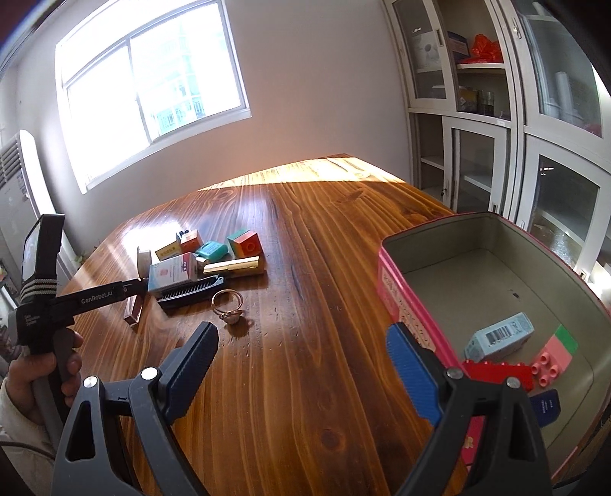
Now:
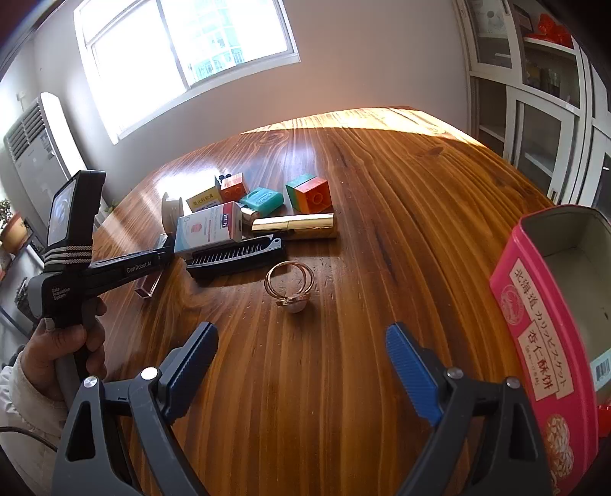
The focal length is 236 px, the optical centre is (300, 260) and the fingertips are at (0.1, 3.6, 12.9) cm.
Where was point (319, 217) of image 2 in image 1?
[249, 260]
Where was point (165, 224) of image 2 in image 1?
[140, 271]
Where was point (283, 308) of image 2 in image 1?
[224, 321]
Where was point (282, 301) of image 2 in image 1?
[223, 315]
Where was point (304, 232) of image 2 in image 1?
[240, 271]
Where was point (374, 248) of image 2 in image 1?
[289, 278]
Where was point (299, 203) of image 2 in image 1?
[237, 251]
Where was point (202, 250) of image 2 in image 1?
[169, 288]
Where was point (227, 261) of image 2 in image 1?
[186, 295]
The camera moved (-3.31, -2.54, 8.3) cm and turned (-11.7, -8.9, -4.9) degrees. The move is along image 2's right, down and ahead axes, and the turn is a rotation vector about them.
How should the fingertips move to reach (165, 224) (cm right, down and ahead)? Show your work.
Match in image 1: (140, 271)
Lens distortion: too large to triangulate
Depth by eye ~ 26.2 cm
Right of the camera ~ -17.1 cm
Down from the camera ~ -4.7 cm
From the fingertips = (right, down, depth) - fingertips = (-17.1, -4.7, 26.2) - (0.1, 3.6, 12.9) = (-17.2, -8.3, 13.3) cm
If I closed now, would that point be between the fingertips? no
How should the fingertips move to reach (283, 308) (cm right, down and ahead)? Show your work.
Match in image 1: (224, 321)
Lens distortion: too large to triangulate
Depth by eye ~ 16.6 cm
Right of the camera = (x - centre x) * depth / focal length = (283 - 300) * 16.6 / 236 = -1.2 cm
Down from the camera = (y - centre y) * depth / focal length = (308 - 260) * 16.6 / 236 = 3.4 cm
From the fingertips = (right, down, depth) - fingertips = (-1.2, 3.4, 16.6) - (0.1, 3.6, 12.9) = (-1.3, -0.2, 3.7) cm
If I closed now, would that point be between the fingertips? no
